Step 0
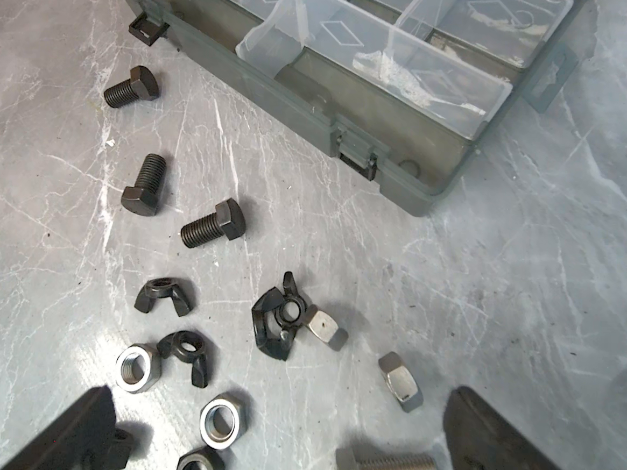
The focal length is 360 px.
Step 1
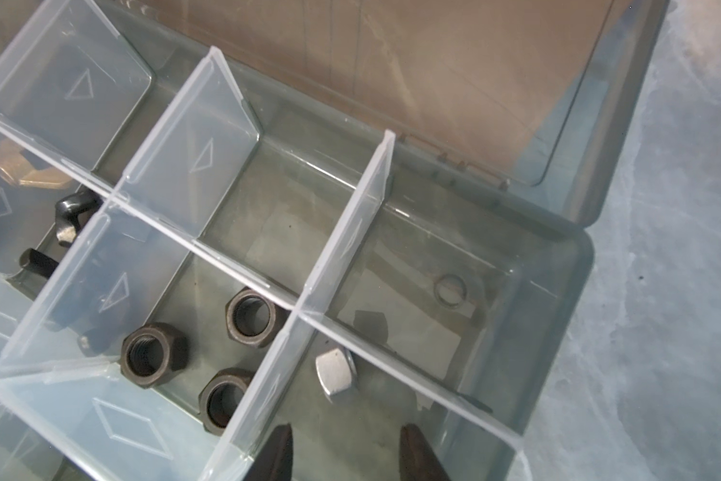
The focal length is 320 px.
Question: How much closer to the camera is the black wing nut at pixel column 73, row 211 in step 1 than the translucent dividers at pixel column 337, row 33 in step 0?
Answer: 9cm

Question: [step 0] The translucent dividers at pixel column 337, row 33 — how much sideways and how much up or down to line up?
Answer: right by 4cm, up by 7cm

